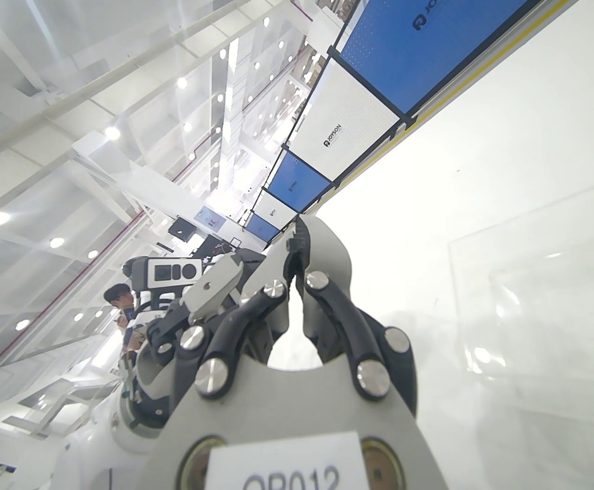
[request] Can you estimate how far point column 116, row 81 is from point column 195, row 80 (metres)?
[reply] 1.81 m
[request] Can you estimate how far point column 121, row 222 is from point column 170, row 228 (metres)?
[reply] 3.41 m
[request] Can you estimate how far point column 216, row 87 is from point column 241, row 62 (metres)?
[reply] 0.97 m
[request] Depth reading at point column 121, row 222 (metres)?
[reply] 6.34 m
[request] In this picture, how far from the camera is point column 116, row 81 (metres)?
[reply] 4.16 m
